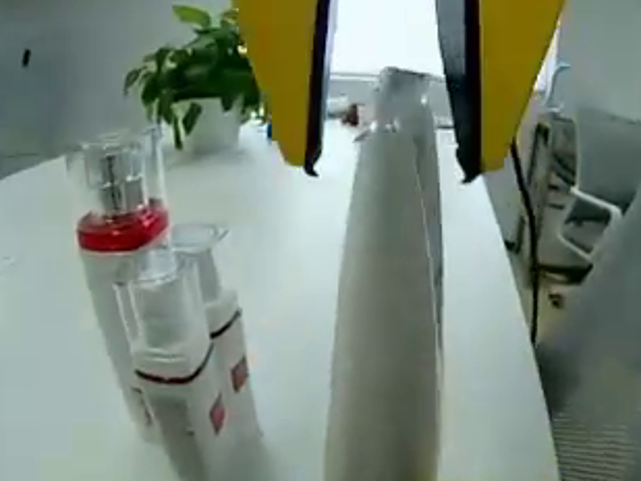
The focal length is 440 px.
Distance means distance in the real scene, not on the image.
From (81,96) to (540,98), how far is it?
113.66 inches

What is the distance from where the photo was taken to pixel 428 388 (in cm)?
7.6

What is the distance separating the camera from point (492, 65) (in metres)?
0.062

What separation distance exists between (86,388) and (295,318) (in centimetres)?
17.0

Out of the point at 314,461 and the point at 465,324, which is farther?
the point at 465,324

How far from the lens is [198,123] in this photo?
932 mm

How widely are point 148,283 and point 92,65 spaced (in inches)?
121.61

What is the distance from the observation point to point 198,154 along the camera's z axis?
38.22 inches

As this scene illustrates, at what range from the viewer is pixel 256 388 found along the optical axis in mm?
267

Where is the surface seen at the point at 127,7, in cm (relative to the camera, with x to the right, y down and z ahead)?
(-128.6, -152.7, 237.7)

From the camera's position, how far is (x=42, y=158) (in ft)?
9.345

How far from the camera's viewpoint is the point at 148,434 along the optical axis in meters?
0.218

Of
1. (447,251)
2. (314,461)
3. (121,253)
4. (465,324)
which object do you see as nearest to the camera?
(121,253)

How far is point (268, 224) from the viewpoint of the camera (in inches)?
21.14

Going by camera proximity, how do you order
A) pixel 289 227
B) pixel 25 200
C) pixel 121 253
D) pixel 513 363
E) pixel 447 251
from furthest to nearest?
pixel 25 200
pixel 289 227
pixel 447 251
pixel 513 363
pixel 121 253

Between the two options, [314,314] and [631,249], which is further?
[314,314]

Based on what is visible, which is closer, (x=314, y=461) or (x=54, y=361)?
(x=314, y=461)

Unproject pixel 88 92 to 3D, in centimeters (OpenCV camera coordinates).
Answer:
(-161.3, -104.4, 261.4)

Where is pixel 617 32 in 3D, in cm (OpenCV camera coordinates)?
(155.9, -122.1, 182.6)

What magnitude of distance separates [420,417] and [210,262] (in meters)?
0.122

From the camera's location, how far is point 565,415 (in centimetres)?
24.0

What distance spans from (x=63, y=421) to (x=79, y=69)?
3088mm

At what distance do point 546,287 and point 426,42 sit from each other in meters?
1.441
